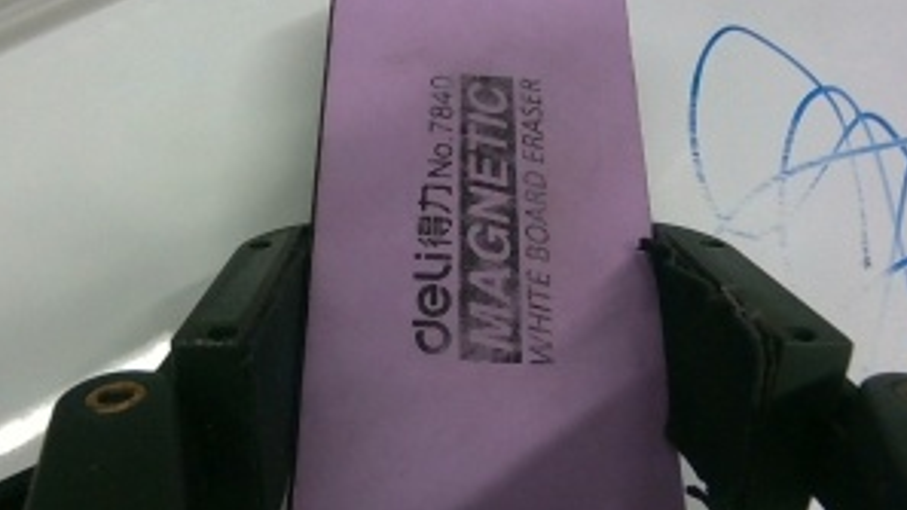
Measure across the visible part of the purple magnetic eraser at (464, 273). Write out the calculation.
Real size ~ 4.4 cm
Opposite edges: (313, 273), (648, 273)
Size in the image = 648 - 313 = 335 px
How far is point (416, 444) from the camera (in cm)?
7.7
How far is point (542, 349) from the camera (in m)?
0.082
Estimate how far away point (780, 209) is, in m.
0.131
